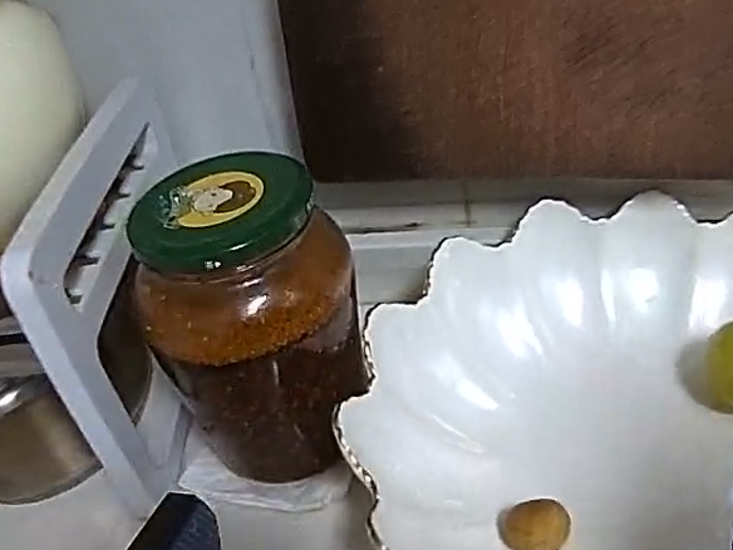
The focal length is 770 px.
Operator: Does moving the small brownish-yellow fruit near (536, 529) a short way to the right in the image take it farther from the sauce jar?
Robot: yes
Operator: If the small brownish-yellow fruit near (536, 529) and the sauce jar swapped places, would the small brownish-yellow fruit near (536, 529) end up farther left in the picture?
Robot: yes
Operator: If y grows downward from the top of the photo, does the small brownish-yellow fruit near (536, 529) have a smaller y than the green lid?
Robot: no
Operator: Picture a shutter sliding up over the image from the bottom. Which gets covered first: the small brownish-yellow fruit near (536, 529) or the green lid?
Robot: the small brownish-yellow fruit
